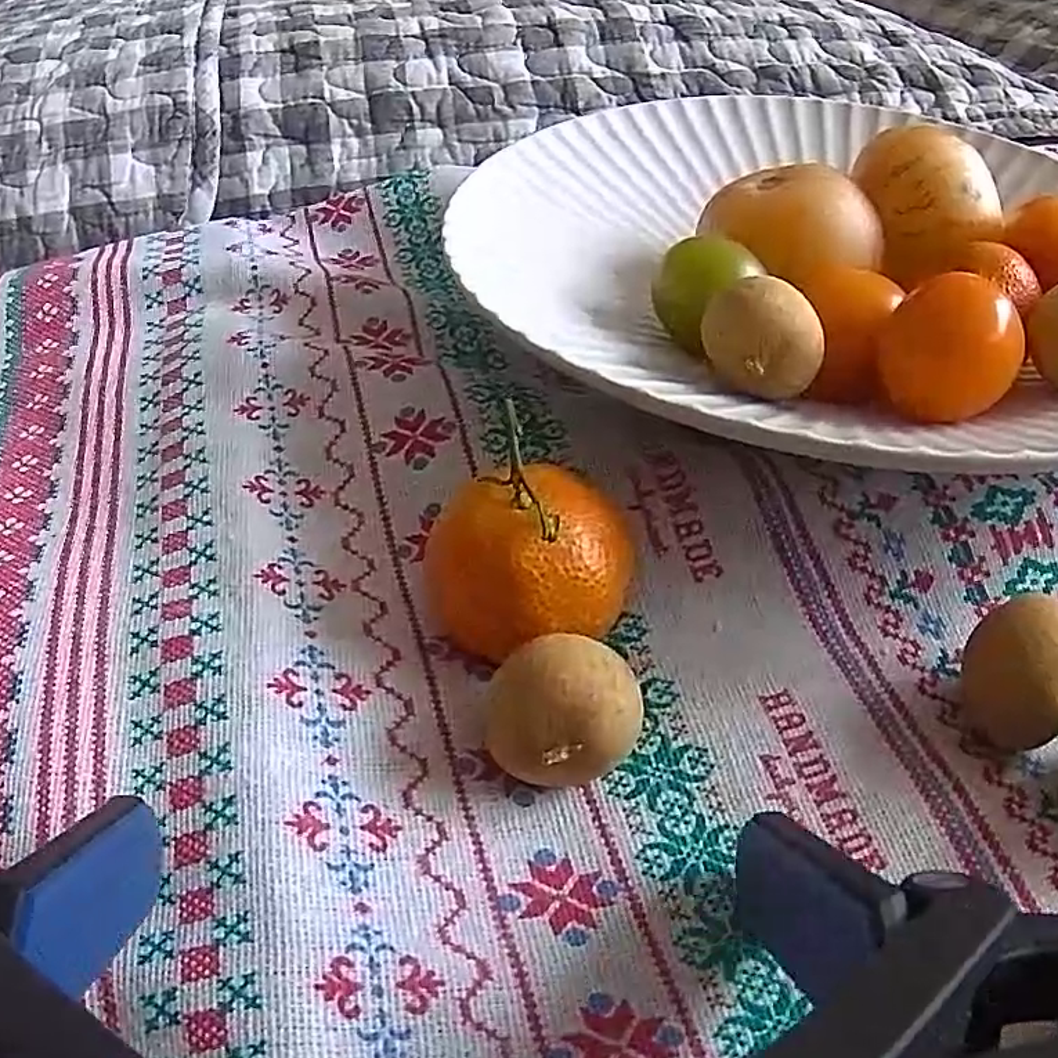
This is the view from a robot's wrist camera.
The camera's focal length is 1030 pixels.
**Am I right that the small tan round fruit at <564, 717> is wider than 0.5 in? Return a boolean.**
True

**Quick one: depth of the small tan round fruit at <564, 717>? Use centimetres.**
Close to 16 cm.

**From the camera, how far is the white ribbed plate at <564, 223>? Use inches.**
That's 11 in.

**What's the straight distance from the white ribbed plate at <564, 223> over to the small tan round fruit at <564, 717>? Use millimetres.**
They're about 166 mm apart.

